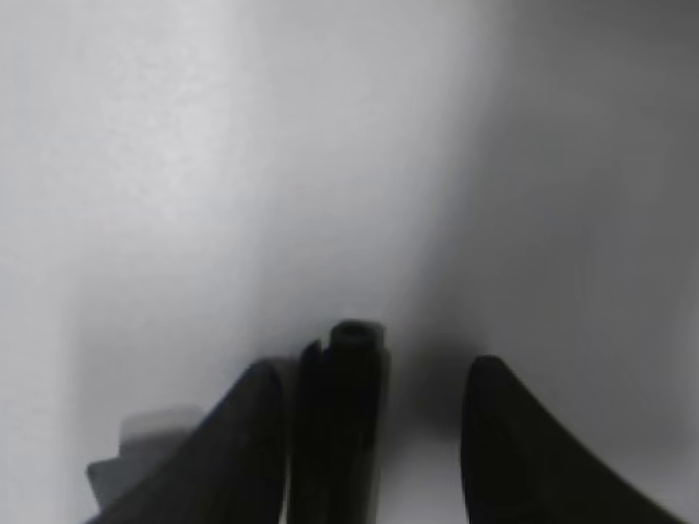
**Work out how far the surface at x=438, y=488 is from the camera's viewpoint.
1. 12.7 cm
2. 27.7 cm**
1

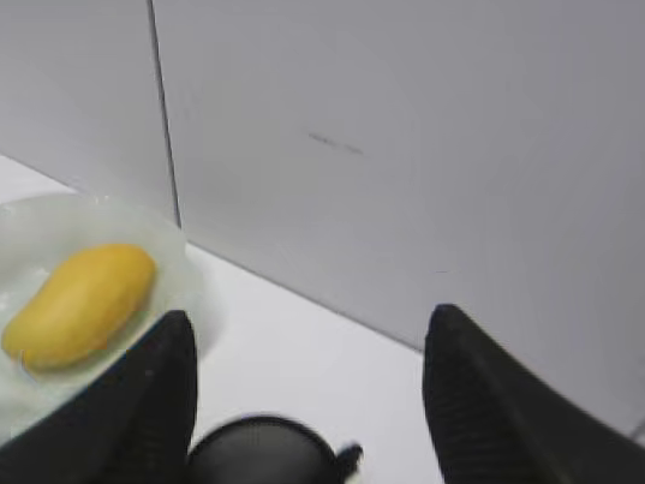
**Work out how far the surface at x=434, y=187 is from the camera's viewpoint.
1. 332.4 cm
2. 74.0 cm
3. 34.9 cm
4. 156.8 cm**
3

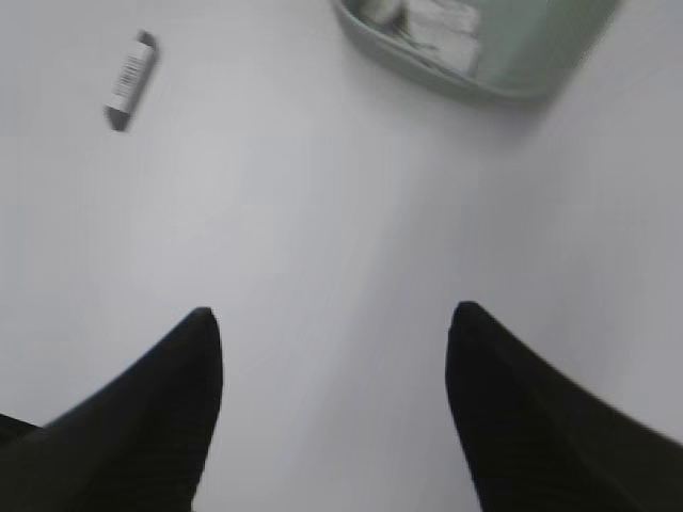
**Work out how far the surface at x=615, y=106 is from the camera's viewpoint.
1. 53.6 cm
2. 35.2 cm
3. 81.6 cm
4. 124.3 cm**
2

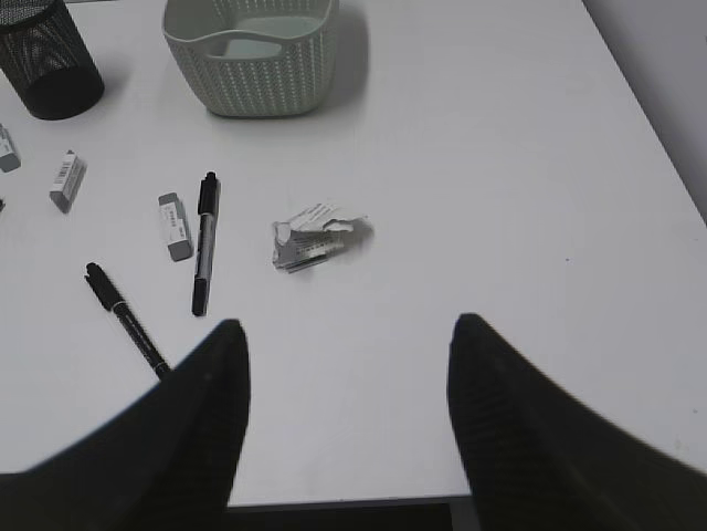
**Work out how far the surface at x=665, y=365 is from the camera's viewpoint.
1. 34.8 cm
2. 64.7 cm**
1

